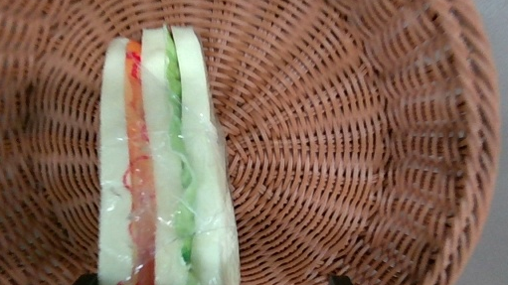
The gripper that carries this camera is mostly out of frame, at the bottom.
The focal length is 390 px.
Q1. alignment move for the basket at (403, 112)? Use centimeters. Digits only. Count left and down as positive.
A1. [-9.7, -6.9]

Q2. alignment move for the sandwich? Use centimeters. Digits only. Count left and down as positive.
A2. [+1.9, -3.6]

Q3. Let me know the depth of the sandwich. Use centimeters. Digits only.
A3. 15.1

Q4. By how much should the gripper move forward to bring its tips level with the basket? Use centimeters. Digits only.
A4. 5.6

